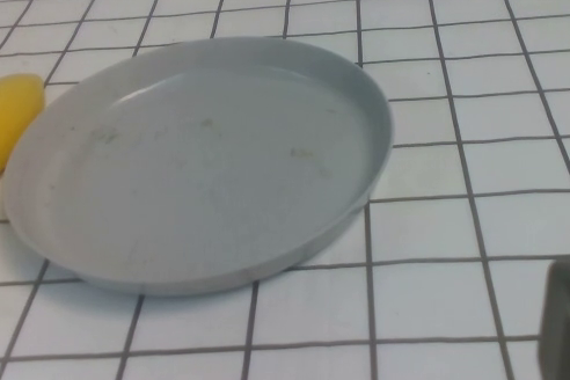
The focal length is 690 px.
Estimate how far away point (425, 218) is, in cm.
30.2
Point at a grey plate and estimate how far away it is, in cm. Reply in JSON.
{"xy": [196, 156], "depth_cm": 34.2}
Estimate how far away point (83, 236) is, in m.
0.307
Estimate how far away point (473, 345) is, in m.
0.252
